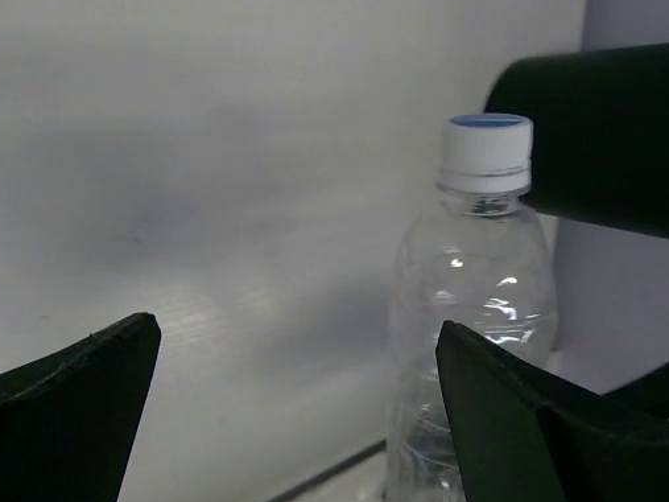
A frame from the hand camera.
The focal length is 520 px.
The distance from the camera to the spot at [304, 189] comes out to 440 mm.
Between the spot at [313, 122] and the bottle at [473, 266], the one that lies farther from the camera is the spot at [313, 122].
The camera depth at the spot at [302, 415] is 496 mm.
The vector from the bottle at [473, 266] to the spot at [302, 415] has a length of 340 mm.
